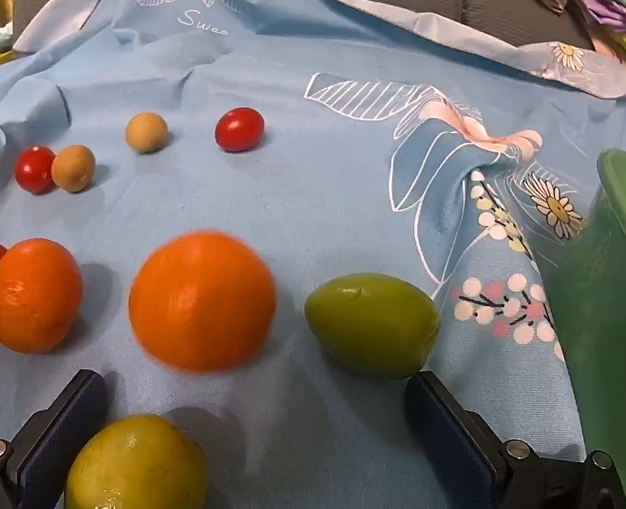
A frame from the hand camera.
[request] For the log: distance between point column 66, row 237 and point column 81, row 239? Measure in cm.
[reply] 1 centimetre.
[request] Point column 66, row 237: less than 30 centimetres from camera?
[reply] Yep.
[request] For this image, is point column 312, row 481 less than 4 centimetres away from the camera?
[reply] Nope.
